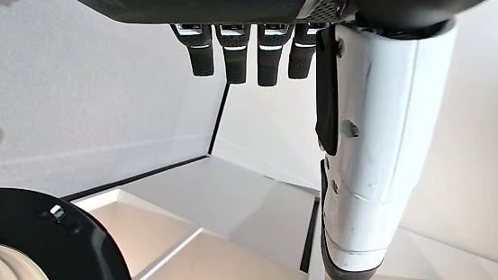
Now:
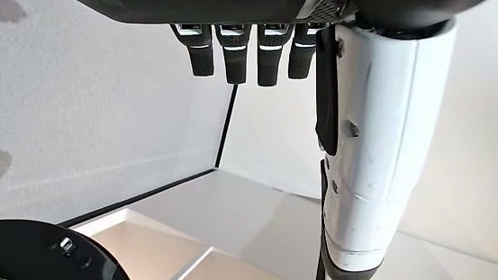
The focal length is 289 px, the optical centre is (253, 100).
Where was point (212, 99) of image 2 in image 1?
[206, 86]
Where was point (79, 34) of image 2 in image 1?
[74, 12]
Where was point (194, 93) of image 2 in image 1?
[188, 81]
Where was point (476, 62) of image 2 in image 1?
[469, 58]
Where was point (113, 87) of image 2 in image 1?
[108, 68]
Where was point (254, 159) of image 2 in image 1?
[247, 147]
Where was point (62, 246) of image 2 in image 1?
[53, 213]
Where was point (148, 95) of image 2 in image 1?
[142, 78]
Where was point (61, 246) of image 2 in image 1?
[52, 213]
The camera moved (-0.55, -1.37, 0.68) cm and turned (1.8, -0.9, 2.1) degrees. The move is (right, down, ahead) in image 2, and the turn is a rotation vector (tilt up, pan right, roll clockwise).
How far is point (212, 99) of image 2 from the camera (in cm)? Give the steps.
Same point in image 1: (206, 86)
Lens distortion: small
Corrected for the turn = (206, 86) rotated by (-1.8, 0.9, -2.1) degrees = (210, 97)
Shift in x = 210 - 212 = -2 px, too small to triangulate
Depth by eye ~ 147.2 cm
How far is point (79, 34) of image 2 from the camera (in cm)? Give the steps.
Same point in image 1: (74, 12)
Lens distortion: small
Corrected for the turn = (74, 12) rotated by (-1.8, 0.9, -2.1) degrees = (79, 29)
Shift in y = 29 - 34 = -5 px, too small to triangulate
Depth by eye ~ 68.9 cm
